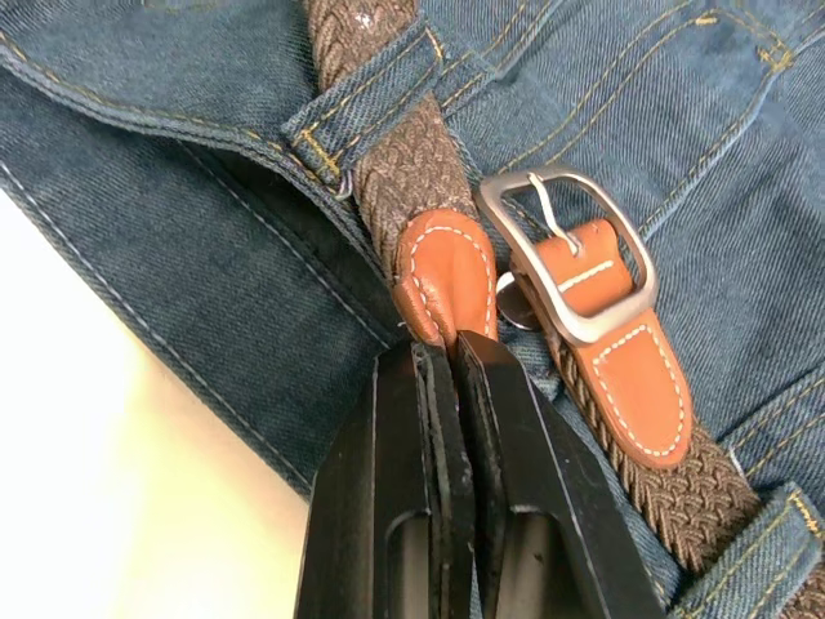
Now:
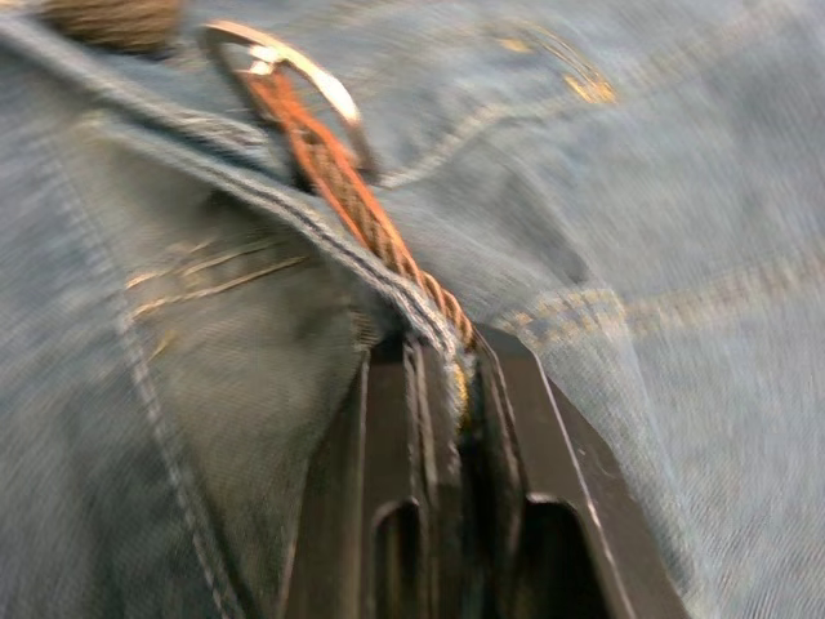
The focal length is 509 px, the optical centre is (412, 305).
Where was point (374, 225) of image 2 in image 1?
moved
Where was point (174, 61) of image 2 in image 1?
out of view
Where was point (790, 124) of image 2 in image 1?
out of view
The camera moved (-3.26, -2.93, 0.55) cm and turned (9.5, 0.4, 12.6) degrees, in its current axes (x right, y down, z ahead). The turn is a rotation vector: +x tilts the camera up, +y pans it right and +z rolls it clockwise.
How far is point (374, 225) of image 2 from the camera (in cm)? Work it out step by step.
Match in image 1: it moved, so can't triangulate
Depth by eye: about 8.4 cm
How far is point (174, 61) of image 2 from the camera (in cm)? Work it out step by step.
Match in image 1: out of view, so can't triangulate
Depth by eye: about 12.3 cm
